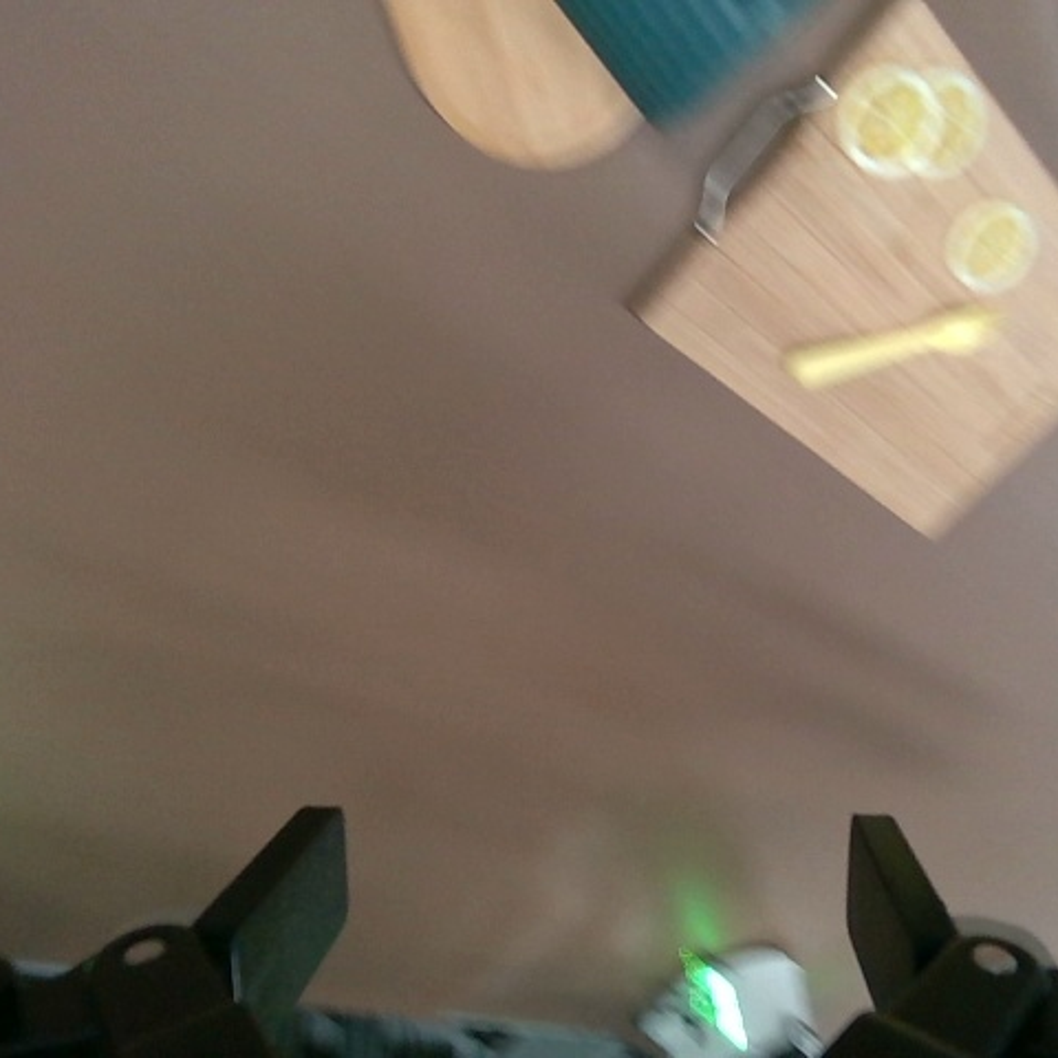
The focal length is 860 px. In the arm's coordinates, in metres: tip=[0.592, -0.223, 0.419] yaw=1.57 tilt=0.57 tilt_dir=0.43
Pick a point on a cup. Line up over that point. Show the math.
Cup: pixel (682, 47)
Going straight down, the gripper lands at: (447, 253)
Gap right in the image ≈ 0.060 m
Gap up in the image ≈ 0.124 m
Image right, in the arm's axes = (cos(yaw), sin(yaw)) = (cos(1.57), sin(1.57)) = (0.001, 1.000)
Image up, in the arm's axes = (-sin(yaw), cos(yaw)) = (-1.000, 0.001)
Move = gap right × image right + gap up × image up = 0.060 × (0.001, 1.000) + 0.124 × (-1.000, 0.001) = (-0.124, 0.060) m
Target = tip + move = (0.592, -0.223) + (-0.124, 0.060) = (0.468, -0.163) m
Length of the move = √((-0.124)² + 0.060²) = 0.138 m
Lined up to begin with (within 0.02 m)? 0.138 ≥ 0.02, so no
